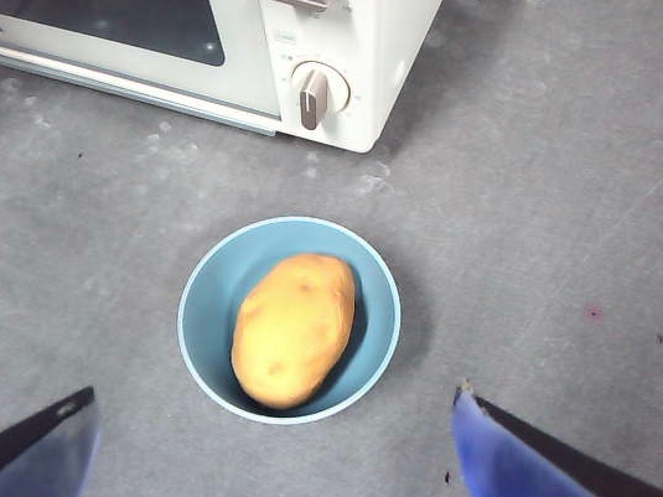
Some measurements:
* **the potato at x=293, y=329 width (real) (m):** 0.06
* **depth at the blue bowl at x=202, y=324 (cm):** 33
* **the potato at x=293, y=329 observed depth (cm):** 30
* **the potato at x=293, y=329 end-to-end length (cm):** 9
